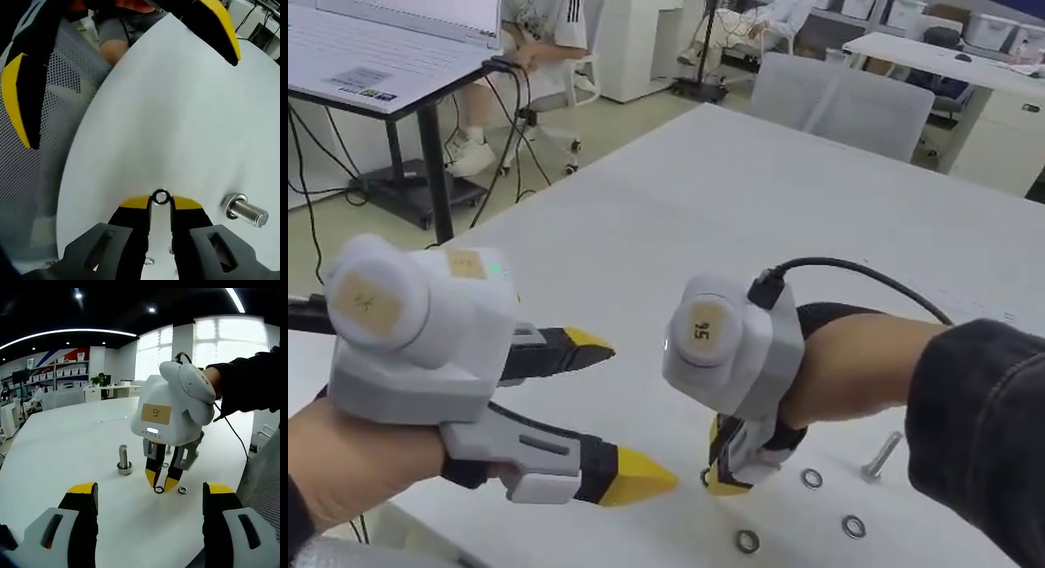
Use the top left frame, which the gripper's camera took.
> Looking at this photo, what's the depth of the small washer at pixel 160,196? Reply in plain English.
It's roughly 12.7 centimeters from the lens.
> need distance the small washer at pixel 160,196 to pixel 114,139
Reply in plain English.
roughly 8.8 centimeters
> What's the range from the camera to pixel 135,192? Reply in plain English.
Depth: 13.8 centimeters.
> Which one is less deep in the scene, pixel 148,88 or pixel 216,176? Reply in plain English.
pixel 216,176
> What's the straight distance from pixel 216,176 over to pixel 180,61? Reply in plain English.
It comes to 17.9 centimeters.
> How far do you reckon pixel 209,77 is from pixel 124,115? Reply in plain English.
About 13.9 centimeters apart.
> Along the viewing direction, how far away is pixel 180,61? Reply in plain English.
It's about 16.0 centimeters away.
